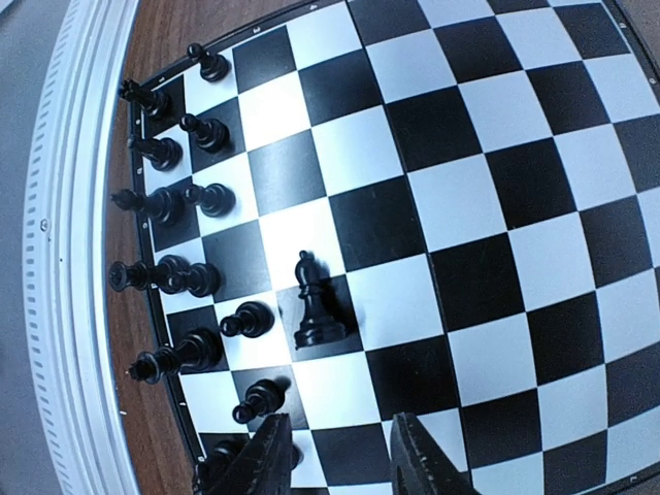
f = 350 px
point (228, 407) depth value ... 5.8 inches
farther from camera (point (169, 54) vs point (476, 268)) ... point (169, 54)
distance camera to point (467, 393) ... 4.8 inches
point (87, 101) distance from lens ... 8.4 inches
